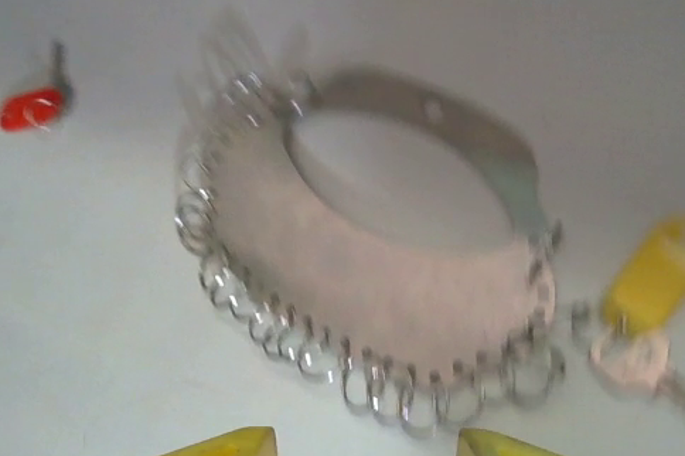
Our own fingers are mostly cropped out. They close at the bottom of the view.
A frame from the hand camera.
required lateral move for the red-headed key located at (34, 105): left
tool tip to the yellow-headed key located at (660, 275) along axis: 10.7 cm
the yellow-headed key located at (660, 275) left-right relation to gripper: right
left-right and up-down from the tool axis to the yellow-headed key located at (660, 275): right: 10.6 cm, down: 2.3 cm
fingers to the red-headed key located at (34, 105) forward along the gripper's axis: 25.4 cm
